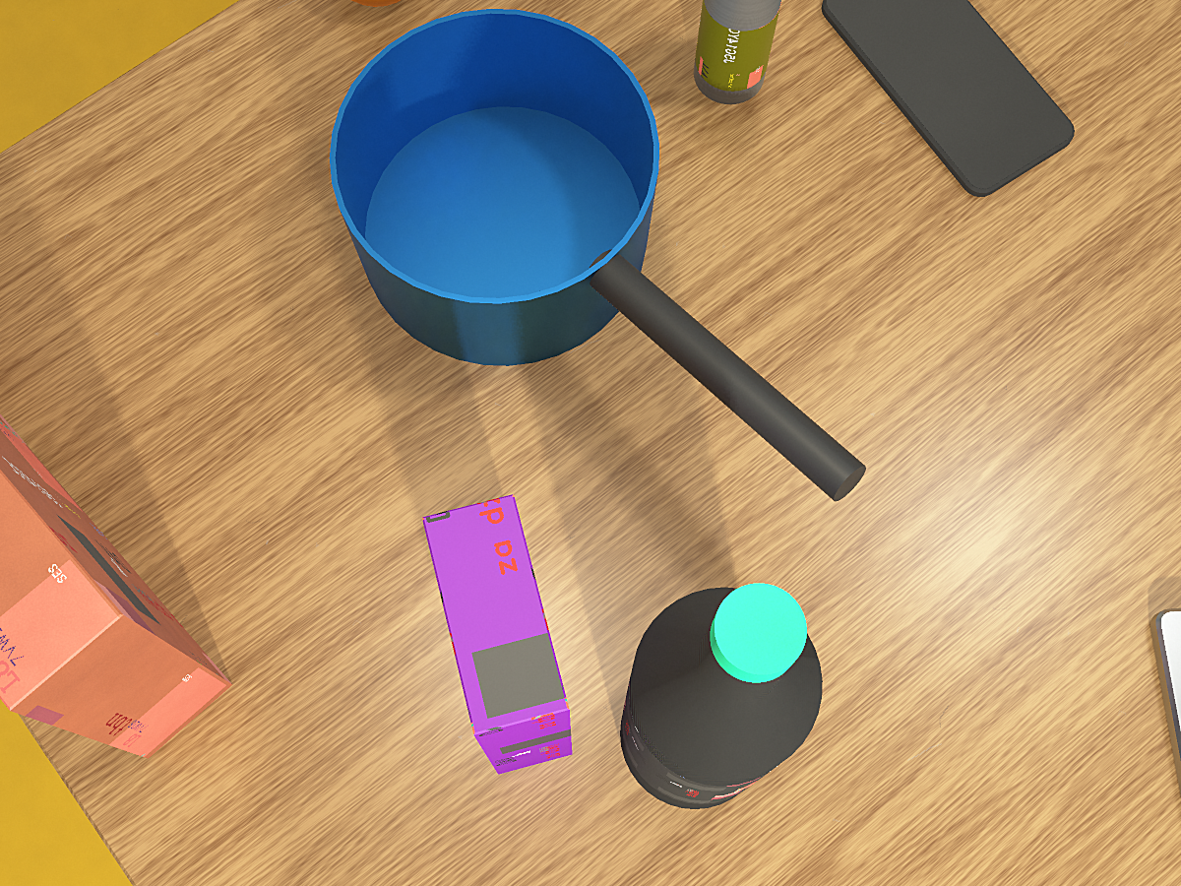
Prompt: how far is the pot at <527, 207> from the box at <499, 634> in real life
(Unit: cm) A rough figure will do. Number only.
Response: 33

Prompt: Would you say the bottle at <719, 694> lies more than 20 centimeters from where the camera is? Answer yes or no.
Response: Yes

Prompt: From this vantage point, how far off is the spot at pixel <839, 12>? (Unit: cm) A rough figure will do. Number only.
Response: 88

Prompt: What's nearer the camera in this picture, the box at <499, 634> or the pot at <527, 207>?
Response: box

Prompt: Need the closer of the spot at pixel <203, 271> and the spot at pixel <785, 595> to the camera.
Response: spot at pixel <785, 595>

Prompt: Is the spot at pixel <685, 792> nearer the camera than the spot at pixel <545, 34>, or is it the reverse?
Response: spot at pixel <685, 792>

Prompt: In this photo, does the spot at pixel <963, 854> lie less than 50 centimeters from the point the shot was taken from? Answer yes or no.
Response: No

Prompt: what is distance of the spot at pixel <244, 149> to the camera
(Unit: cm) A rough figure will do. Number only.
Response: 86

